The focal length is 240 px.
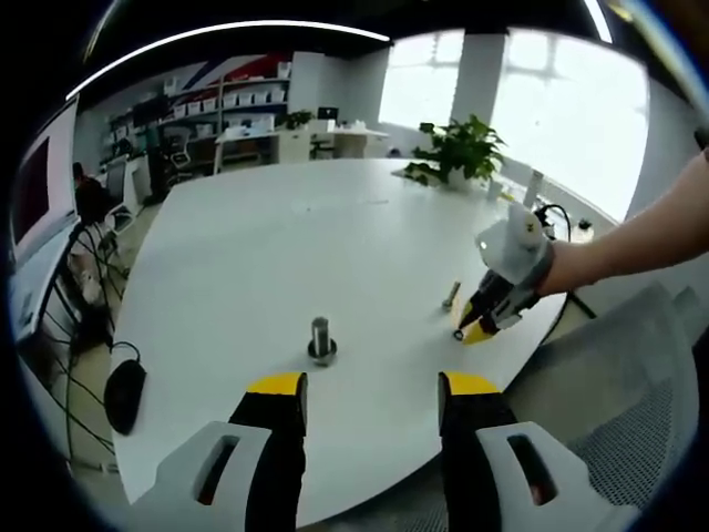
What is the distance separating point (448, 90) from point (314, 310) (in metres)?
3.68

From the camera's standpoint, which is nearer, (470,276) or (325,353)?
(325,353)

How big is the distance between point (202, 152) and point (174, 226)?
516.7cm

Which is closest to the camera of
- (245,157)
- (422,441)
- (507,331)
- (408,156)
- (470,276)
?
(422,441)

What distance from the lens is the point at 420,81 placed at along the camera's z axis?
2.84 meters

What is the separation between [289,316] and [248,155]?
502.1 cm

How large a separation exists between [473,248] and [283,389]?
567 millimetres

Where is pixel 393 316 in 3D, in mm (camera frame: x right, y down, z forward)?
(38, 70, 350)

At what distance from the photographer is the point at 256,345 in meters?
0.28

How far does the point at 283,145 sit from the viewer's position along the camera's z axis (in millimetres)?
2530

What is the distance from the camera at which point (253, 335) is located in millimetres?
287

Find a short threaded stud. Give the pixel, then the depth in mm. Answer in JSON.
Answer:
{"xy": [321, 338], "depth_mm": 245}

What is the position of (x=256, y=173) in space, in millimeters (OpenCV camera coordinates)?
(-487, -418, 873)

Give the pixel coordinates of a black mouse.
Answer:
[124,391]

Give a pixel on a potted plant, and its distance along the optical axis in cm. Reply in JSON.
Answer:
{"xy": [460, 150], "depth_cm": 83.4}

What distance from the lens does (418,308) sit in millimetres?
369

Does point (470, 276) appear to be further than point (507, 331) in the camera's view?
Yes

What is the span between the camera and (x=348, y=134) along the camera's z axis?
336.0 cm

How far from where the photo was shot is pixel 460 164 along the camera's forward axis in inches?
33.59

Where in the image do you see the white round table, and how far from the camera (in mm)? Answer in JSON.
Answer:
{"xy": [266, 255], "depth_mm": 430}

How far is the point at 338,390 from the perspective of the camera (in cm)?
24.7
